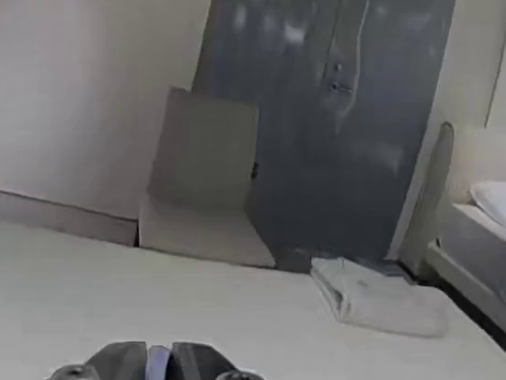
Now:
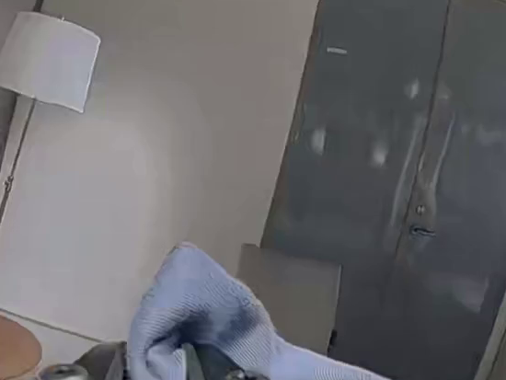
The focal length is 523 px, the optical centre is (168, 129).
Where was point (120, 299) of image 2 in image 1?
[63, 148]
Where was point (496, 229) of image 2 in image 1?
[410, 87]
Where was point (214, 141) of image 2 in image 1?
[143, 4]
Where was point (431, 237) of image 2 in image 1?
[349, 93]
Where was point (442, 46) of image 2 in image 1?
out of view
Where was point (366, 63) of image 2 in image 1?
out of view
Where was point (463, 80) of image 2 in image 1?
out of view
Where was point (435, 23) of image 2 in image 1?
out of view
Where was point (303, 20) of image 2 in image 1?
out of view
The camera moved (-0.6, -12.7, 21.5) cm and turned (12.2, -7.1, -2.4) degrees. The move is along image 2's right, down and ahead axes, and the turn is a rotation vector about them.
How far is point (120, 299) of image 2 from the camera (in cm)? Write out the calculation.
Match in image 1: (63, 148)
Lens distortion: too large to triangulate
Estimated depth ≈ 254.6 cm
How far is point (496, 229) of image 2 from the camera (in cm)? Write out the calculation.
Match in image 1: (410, 87)
Lens distortion: too large to triangulate
Estimated depth ≈ 244.5 cm
